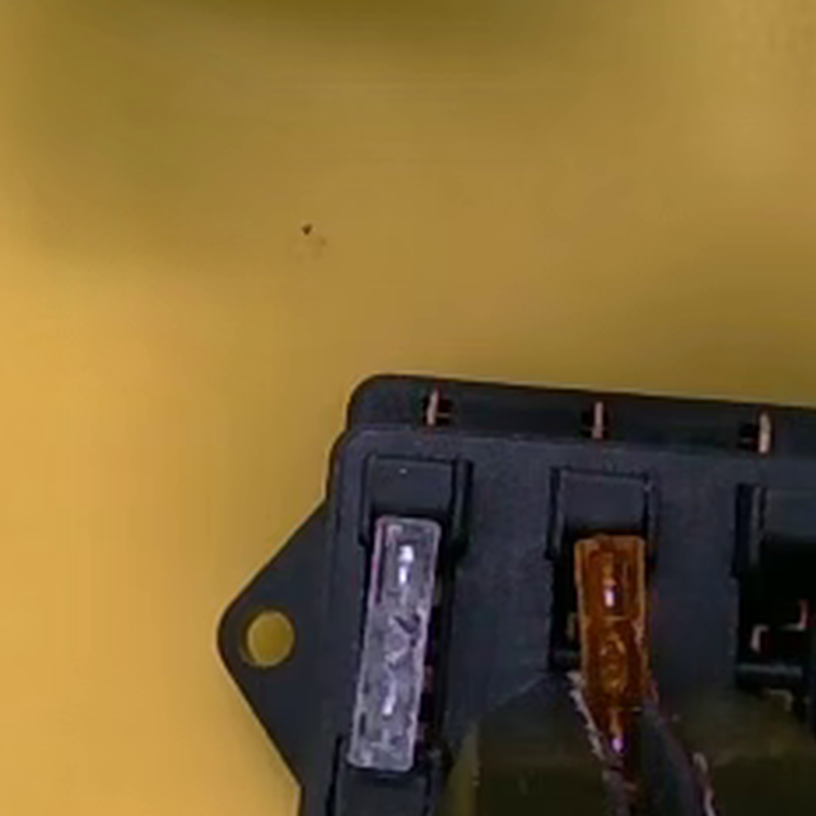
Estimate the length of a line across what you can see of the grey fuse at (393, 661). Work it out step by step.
Real span ≈ 1.9 cm
Edge pixels: (378, 772), (413, 519)
Apparent span = √((413 - 378)² + (772 - 519)²) = 255 px
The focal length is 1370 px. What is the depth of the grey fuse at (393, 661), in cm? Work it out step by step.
Distance from the camera = focal length · real span / apparent span = 1370 · 1.9 / 255 = 10.2 cm
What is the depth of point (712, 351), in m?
0.139
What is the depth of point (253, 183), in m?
0.139
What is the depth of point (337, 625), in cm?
10.7
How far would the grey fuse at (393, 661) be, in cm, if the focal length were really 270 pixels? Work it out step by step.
Distance from the camera = focal length · real span / apparent span = 270 · 1.9 / 255 = 2.0 cm
